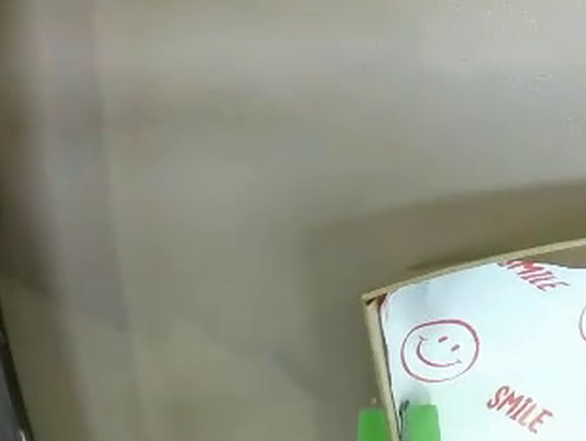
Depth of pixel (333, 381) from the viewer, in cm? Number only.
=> 16.4
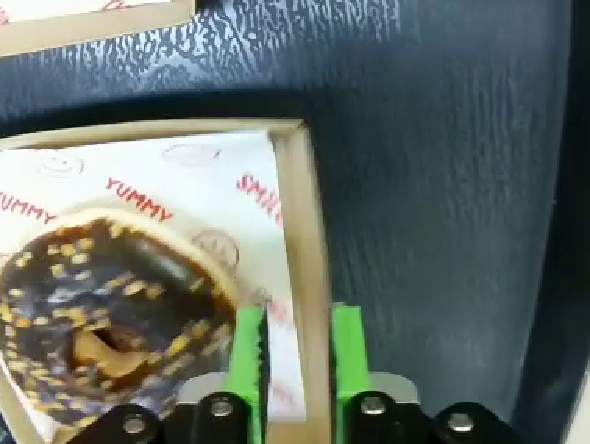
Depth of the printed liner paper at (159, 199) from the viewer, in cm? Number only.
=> 15.6
